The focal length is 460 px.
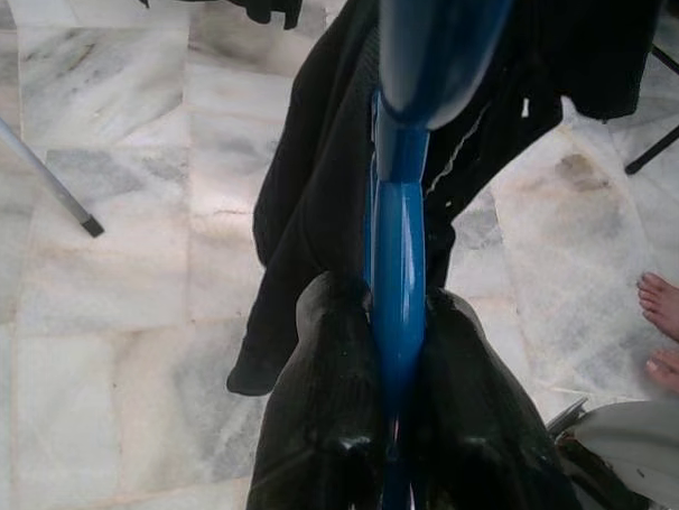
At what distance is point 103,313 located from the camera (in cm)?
76.2

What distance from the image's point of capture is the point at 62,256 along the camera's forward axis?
2.588 feet

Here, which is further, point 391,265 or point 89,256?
point 89,256

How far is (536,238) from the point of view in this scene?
92.1cm

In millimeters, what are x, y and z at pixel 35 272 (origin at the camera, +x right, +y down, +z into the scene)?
(-523, 31, 773)

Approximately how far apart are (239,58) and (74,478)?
84.7cm

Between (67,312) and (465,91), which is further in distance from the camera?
(67,312)

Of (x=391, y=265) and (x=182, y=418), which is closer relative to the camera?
(x=391, y=265)

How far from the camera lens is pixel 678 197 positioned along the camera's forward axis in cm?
101.0

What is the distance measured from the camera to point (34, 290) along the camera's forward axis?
762mm

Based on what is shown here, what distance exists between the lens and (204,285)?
0.800m

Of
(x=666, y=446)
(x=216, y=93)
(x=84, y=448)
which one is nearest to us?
(x=666, y=446)

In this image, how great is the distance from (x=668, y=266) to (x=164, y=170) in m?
1.049

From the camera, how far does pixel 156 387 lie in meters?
0.729

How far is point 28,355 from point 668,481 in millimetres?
836

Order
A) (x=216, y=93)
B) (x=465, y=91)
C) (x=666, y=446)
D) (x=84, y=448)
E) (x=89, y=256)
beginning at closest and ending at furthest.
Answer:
(x=465, y=91)
(x=666, y=446)
(x=84, y=448)
(x=89, y=256)
(x=216, y=93)

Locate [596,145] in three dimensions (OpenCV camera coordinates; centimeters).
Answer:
(59.8, -25.5, 103.7)

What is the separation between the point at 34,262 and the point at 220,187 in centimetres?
34.3

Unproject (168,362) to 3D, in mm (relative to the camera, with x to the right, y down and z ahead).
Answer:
(-282, 178, 745)

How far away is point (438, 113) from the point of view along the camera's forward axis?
2.62 inches

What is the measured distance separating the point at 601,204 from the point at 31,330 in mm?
1125

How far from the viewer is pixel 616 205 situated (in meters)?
0.980

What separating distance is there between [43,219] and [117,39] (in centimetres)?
44.0
